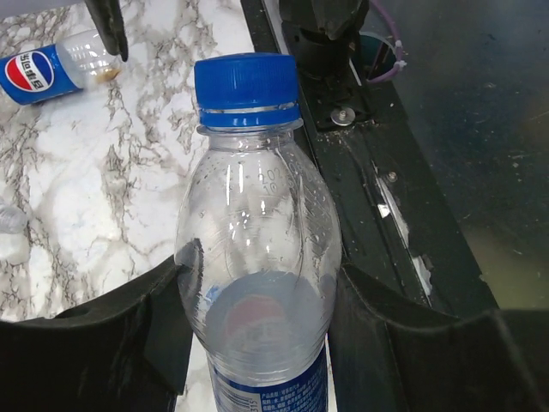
> need distance pixel column 514, row 227 to the Pepsi bottle near column 47, row 69
Measure in mm.
572
> What's the distance to the Pepsi bottle near column 47, row 69 from the camera position (mm)?
410
> Tell me how far into the scene pixel column 8, row 107 sits, measured from the camera. Measure in mm.
454
